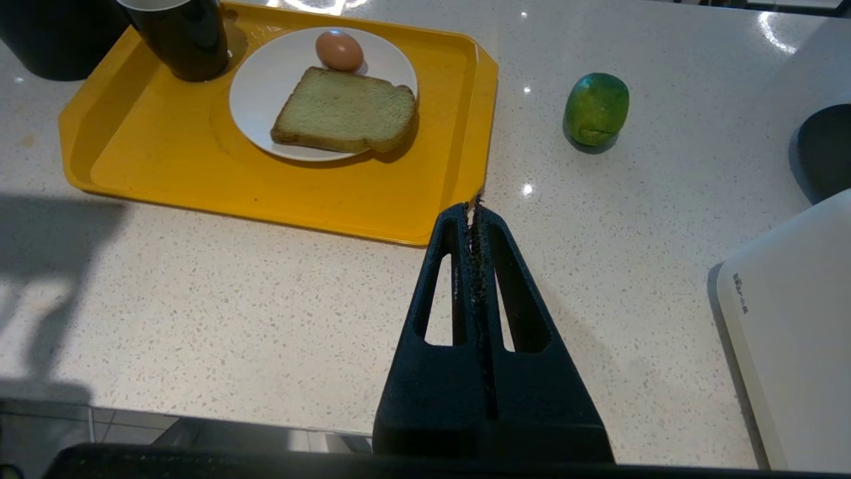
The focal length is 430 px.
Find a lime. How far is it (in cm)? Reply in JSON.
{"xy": [598, 100], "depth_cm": 42.0}
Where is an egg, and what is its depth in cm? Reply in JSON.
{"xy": [338, 47], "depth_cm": 46.7}
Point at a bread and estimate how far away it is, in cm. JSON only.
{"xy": [347, 114], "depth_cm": 43.4}
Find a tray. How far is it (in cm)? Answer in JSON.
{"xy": [157, 148], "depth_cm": 44.2}
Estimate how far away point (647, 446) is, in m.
0.331
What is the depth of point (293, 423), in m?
0.328
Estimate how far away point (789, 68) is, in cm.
54.5
